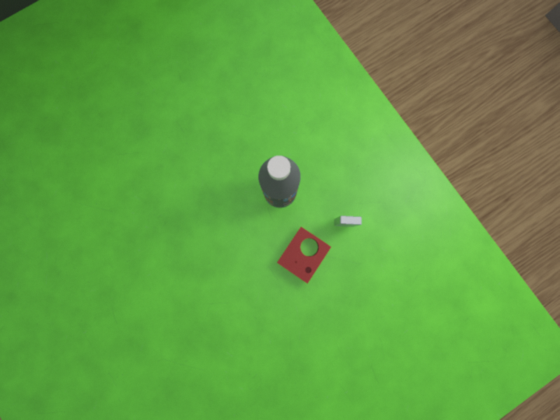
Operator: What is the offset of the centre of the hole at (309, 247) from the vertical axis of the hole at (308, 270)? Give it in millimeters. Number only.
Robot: 41
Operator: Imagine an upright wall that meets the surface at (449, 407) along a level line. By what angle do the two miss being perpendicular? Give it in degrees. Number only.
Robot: 0
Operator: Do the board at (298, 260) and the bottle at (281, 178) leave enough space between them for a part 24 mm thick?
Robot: Yep.
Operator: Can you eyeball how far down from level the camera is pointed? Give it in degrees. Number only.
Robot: 83
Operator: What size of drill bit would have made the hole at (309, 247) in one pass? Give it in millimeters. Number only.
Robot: 33
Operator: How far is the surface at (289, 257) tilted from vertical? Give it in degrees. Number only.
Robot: 90
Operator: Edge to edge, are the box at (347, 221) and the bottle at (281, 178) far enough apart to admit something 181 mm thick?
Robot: Nope.
